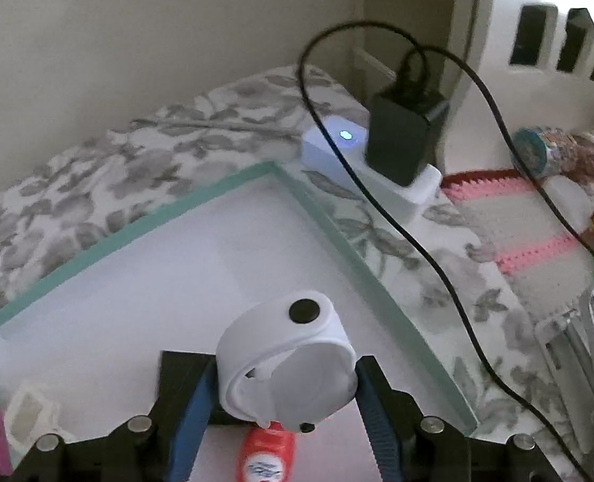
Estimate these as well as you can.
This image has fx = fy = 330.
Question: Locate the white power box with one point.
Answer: <360, 152>

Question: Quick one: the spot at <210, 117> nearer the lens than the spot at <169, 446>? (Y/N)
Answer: N

